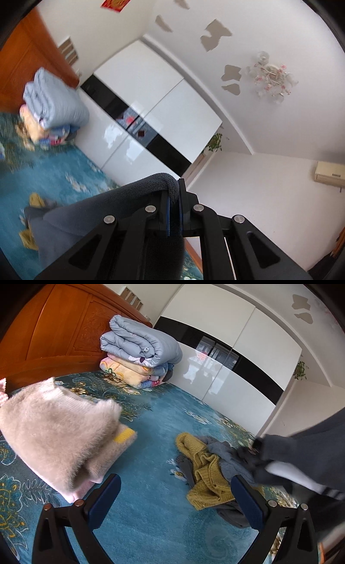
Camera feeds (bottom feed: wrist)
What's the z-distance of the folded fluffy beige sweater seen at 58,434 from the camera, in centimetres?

14.3 centimetres

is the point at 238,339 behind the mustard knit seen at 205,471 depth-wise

yes

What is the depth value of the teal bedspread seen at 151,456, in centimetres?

39.0 centimetres

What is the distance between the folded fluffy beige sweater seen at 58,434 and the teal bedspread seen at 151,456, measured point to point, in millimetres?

275 millimetres

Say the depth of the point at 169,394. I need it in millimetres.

1088 millimetres

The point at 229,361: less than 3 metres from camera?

yes

